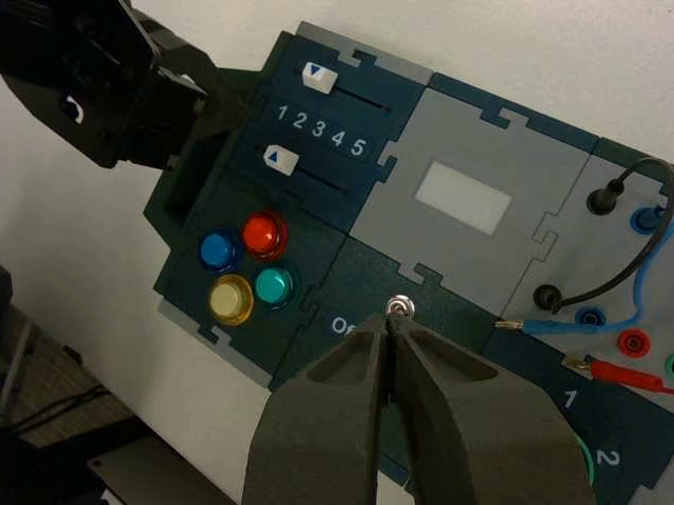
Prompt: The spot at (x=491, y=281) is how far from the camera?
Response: 9.5 inches

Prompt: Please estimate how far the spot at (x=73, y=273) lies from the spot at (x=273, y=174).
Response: 11.8 inches

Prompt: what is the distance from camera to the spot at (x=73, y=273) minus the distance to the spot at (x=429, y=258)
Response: 8.5 inches

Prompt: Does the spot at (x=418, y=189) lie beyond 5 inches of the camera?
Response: Yep

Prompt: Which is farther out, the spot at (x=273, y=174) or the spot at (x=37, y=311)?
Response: The spot at (x=37, y=311)

